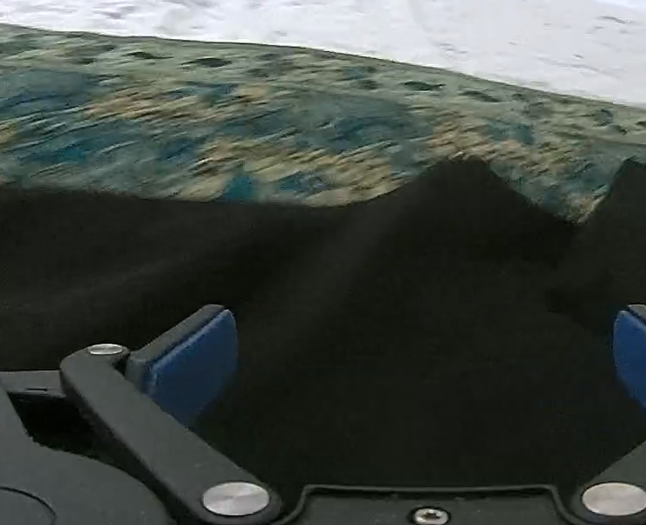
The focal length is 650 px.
Depth reading at the point at (x=6, y=75)?
(A) 42 cm (B) 83 cm
Answer: (A) 42 cm
Depth reading at the point at (x=147, y=297)?
(A) 25 cm (B) 92 cm (C) 48 cm
Answer: (A) 25 cm
Depth reading at the point at (x=81, y=313)?
(A) 11 cm (B) 6 cm (C) 23 cm
Answer: (C) 23 cm
Depth reading at the point at (x=28, y=266)?
(A) 53 cm (B) 25 cm
Answer: (B) 25 cm
Depth reading at the point at (x=348, y=385)?
(A) 23 cm (B) 8 cm (C) 14 cm
Answer: (A) 23 cm
